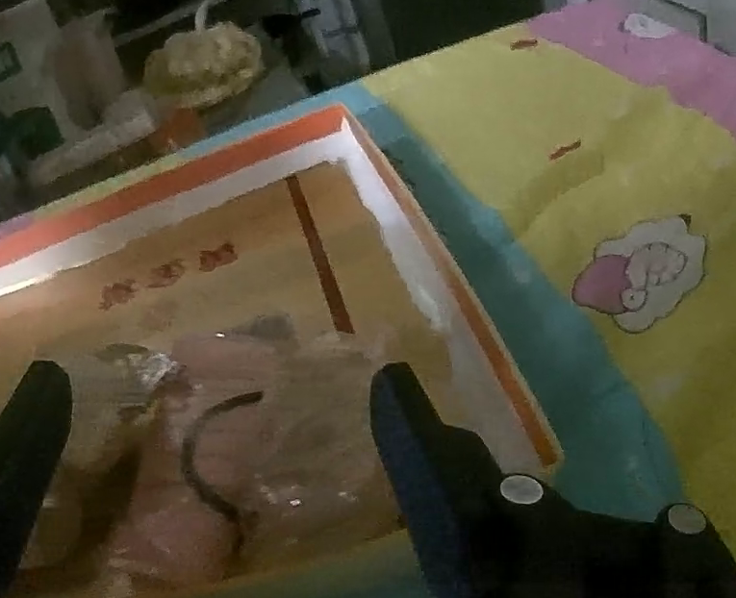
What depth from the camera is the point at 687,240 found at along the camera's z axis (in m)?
0.22

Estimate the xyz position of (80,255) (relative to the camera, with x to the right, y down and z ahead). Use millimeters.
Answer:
(-163, -23, 310)

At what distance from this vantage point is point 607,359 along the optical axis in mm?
193

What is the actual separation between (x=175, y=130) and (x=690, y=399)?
0.93m

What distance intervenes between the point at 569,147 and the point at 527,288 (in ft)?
0.31

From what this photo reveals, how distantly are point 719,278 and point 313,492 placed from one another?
0.552ft

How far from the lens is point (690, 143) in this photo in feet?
0.83

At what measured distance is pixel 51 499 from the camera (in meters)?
0.17

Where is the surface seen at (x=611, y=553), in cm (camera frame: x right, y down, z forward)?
(3.9, 3.9, 7.9)

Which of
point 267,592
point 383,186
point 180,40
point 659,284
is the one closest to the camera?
point 267,592

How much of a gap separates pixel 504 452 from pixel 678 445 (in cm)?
5.7

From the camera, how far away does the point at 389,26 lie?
1.77 meters

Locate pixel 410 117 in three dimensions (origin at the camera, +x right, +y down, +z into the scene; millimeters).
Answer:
(28, -107, 345)

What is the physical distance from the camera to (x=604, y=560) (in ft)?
0.26

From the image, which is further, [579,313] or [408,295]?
[408,295]

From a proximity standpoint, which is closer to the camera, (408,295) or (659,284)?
(659,284)

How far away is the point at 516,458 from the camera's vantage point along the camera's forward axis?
166 mm

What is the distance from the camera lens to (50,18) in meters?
1.06

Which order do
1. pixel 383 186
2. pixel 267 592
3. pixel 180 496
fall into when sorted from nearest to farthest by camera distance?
pixel 267 592, pixel 180 496, pixel 383 186

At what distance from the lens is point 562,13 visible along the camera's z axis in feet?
1.31

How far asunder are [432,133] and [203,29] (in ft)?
3.32

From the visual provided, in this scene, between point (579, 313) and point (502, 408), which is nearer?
point (502, 408)

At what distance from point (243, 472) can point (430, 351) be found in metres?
0.08
